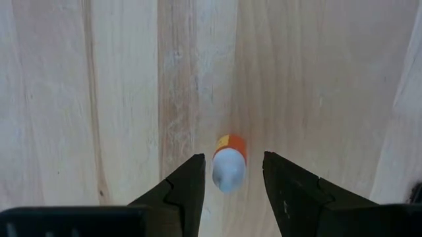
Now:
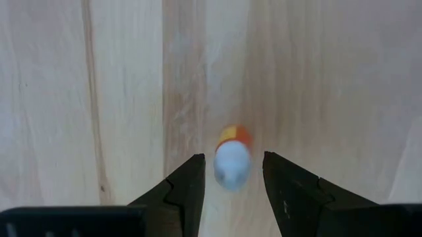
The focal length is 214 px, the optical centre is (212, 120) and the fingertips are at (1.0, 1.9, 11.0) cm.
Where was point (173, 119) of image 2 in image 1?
[167, 128]
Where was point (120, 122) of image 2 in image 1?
[119, 131]
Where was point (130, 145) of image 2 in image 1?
[128, 153]
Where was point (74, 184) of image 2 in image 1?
[75, 189]
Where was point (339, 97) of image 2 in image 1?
[320, 106]
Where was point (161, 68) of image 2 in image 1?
[157, 81]
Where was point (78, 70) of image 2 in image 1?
[79, 83]
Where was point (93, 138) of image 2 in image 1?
[93, 146]
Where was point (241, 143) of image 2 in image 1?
[234, 149]
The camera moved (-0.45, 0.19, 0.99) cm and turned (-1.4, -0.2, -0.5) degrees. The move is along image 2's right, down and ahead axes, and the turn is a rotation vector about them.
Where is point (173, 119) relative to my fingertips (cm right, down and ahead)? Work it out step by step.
In image 1: (167, 128)
Lens distortion: small
Without the rotation = (167, 128) rotated by (1.4, 0.2, 0.5) degrees = (168, 122)
Disparity in x = 168 - 173 = -5 px, too small to triangulate
Depth by eye ≈ 12.9 cm
Right of the camera = (x - centre x) × depth / focal length = (173 - 212) × 12.9 / 214 = -2.4 cm
Down from the camera = (y - centre y) × depth / focal length = (119 - 120) × 12.9 / 214 = -0.1 cm
From the fingertips = (right, down, depth) - fingertips = (-2.4, -0.1, 12.9) - (1.0, 1.9, 11.0) = (-3.4, -2.0, 1.9) cm
Between the fingers? no
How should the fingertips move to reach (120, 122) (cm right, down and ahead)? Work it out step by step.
In image 1: (119, 131)
Lens distortion: small
Without the rotation = (119, 131) rotated by (1.4, 0.2, 0.5) degrees = (120, 125)
Disparity in y = 125 - 122 = 3 px, too small to triangulate
Depth by eye ≈ 13.4 cm
Right of the camera = (x - centre x) × depth / focal length = (120 - 212) × 13.4 / 214 = -5.8 cm
Down from the camera = (y - centre y) × depth / focal length = (122 - 120) × 13.4 / 214 = 0.1 cm
From the fingertips = (right, down, depth) - fingertips = (-5.8, 0.1, 13.4) - (1.0, 1.9, 11.0) = (-6.8, -1.8, 2.4) cm
Between the fingers? no
